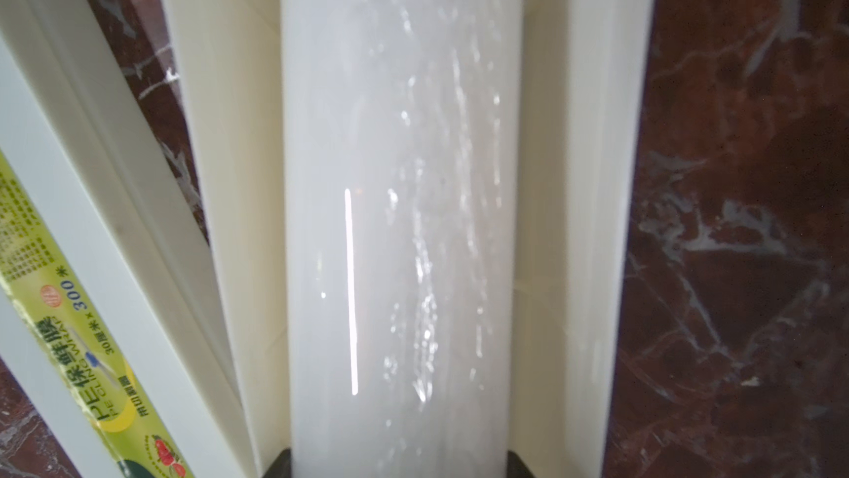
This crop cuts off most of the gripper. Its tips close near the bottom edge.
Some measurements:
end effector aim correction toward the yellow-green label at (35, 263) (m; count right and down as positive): [-0.126, -0.039]
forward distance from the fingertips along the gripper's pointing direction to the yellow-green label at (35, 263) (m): 0.041
